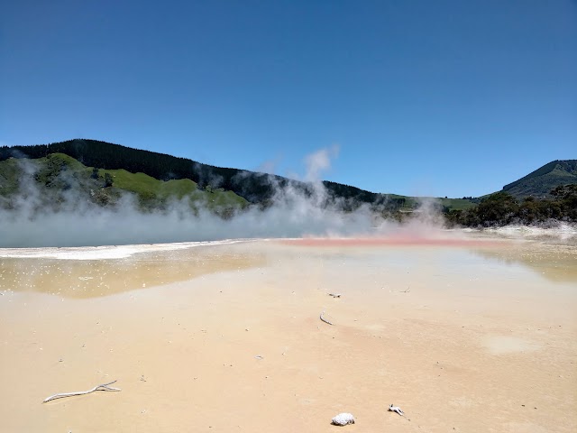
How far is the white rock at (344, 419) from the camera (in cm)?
462.9
